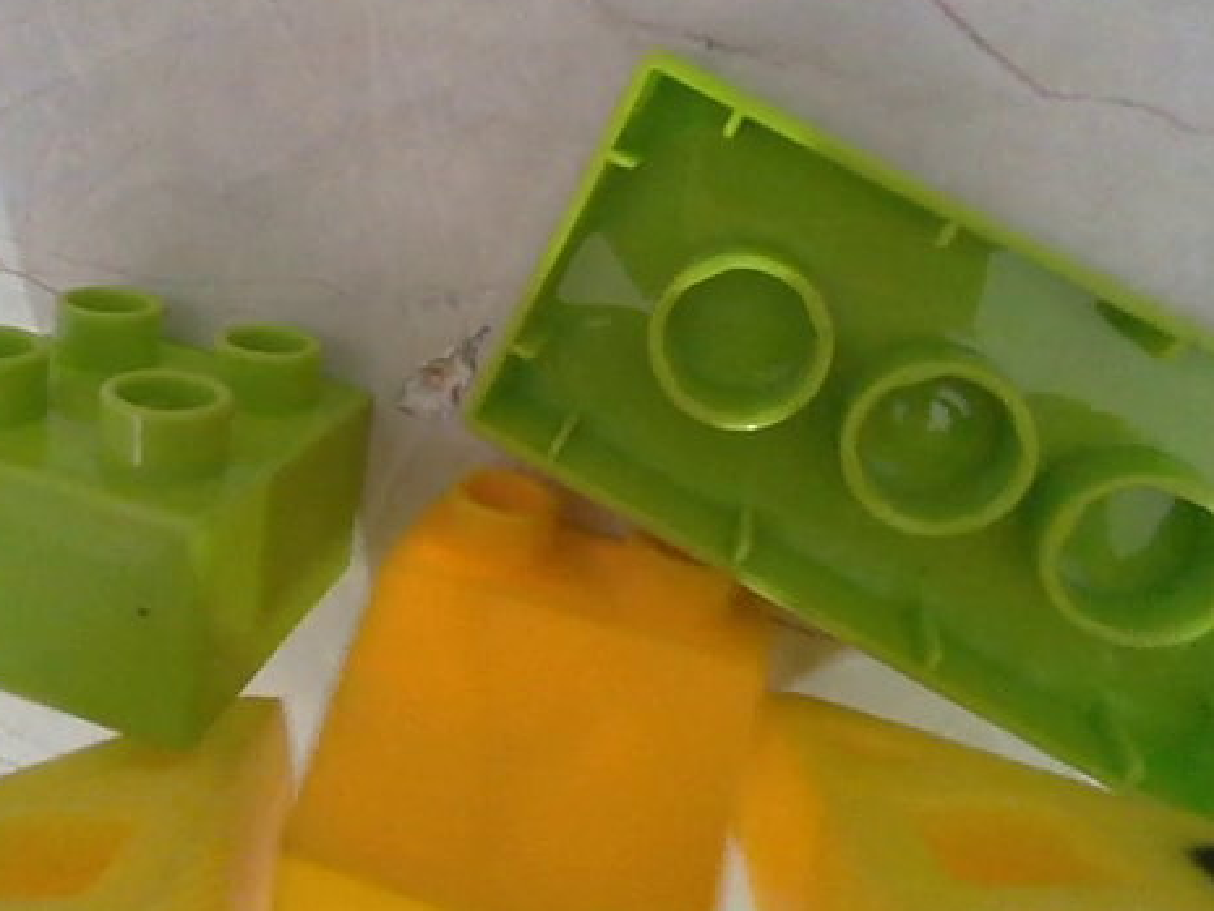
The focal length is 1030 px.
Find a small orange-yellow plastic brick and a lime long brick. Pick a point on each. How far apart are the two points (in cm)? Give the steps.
Small orange-yellow plastic brick: pixel (520, 700), depth ≈ 8.0 cm
Lime long brick: pixel (925, 489), depth ≈ 7.5 cm
Gap in the image plane ≈ 3.4 cm
Depth gap = 8.0 - 7.5 = 0.5 cm
Distance = sqrt(gap in the image plane^2 + depth gap^2) = sqrt(3.4^2 + 0.5^2) = 3.4 cm
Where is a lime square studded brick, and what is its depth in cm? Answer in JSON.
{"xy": [103, 518], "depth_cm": 7.0}
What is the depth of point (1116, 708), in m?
0.08
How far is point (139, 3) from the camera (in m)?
0.09
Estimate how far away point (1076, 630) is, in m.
0.07
